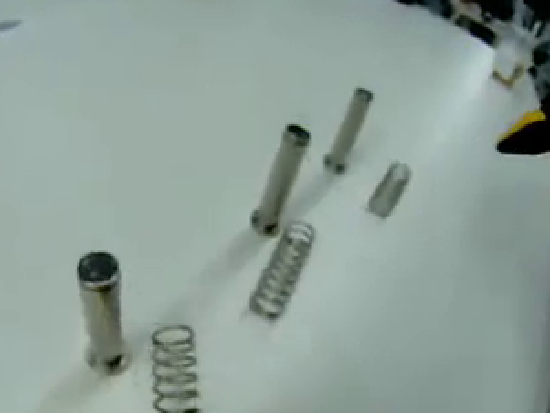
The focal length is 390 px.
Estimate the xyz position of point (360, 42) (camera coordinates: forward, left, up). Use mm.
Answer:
(548, -142, 246)

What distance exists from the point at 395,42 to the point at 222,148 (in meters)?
0.536

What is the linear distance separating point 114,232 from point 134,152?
6.5 centimetres

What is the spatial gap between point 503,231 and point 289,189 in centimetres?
21.3

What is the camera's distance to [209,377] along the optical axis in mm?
136

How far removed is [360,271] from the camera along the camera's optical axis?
201 millimetres

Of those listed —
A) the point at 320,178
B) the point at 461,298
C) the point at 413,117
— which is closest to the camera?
the point at 461,298

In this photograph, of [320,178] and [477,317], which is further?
[320,178]

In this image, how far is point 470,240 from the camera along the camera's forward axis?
0.842 feet

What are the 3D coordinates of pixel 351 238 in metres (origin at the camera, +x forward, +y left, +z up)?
(0.217, -0.044, -0.017)

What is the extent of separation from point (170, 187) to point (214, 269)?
58 mm

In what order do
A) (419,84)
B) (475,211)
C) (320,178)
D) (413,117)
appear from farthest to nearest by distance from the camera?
1. (419,84)
2. (413,117)
3. (475,211)
4. (320,178)

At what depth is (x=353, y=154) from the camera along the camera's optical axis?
0.933ft

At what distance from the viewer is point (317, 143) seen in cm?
28.0

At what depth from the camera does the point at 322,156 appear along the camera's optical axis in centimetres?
26.9

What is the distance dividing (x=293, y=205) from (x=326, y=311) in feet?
0.225

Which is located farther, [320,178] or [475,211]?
[475,211]

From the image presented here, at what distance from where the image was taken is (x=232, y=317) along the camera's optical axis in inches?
6.24

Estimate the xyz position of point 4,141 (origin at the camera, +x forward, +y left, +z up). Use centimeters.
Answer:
(19.5, 16.3, 4.5)

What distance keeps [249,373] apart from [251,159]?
138 millimetres

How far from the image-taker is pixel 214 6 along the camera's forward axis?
50.4 cm

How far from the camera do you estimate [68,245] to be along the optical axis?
0.517ft

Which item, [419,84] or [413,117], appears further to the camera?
[419,84]
